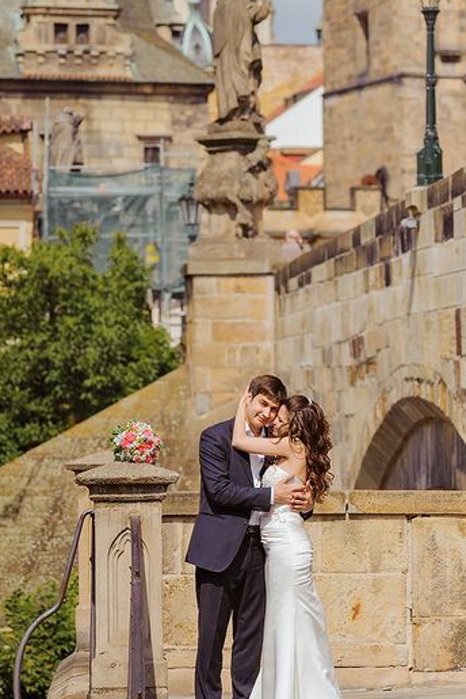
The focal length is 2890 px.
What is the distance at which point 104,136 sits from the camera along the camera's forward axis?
6986 cm

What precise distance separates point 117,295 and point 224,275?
1405cm

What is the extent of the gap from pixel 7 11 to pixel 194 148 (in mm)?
6442

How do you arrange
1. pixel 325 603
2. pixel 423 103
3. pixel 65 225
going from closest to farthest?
pixel 325 603 < pixel 65 225 < pixel 423 103

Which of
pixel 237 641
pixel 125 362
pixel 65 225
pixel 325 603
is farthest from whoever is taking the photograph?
pixel 65 225

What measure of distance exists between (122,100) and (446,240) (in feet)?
166

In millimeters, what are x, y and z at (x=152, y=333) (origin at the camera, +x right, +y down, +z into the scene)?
(-1241, -240, 44475)

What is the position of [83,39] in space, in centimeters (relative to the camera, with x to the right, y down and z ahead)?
(-364, -754, 7028)

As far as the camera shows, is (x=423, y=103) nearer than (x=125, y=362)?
No

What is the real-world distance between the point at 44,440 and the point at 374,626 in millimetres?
25358

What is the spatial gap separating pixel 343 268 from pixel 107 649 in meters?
14.4

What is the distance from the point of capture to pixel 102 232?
62467mm

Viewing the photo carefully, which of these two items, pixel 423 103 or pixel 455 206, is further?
pixel 423 103

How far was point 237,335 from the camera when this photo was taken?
105 ft

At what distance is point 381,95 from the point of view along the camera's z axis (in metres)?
76.2

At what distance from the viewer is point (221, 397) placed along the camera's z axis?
32.2 metres

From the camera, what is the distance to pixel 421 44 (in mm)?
75607

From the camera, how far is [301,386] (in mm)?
30141

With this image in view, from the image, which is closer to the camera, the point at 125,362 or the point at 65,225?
the point at 125,362

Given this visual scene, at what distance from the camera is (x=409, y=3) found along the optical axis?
75.1 m

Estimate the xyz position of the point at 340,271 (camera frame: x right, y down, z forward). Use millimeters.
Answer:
(985, -712, 26397)

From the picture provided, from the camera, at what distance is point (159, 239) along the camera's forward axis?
61.9 metres

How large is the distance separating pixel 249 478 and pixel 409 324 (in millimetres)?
10540
